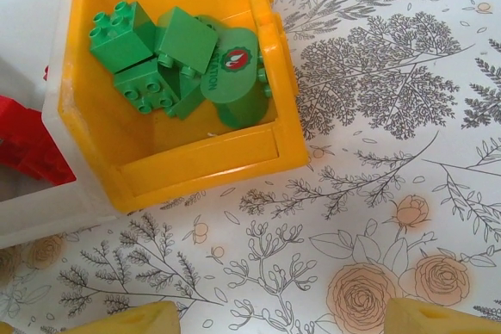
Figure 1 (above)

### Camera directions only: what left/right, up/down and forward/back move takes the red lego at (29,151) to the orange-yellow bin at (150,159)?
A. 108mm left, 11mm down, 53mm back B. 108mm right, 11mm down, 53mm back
B.

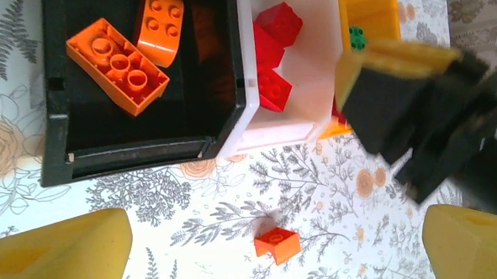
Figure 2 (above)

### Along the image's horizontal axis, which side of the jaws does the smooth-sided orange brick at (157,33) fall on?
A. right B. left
B.

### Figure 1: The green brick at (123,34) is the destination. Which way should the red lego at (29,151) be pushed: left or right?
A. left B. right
B.

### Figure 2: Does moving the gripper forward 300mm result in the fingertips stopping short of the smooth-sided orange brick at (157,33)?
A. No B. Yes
A.

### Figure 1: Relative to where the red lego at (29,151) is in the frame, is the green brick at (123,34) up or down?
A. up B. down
A.

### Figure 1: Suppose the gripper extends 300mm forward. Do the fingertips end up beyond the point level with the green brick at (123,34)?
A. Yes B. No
A.

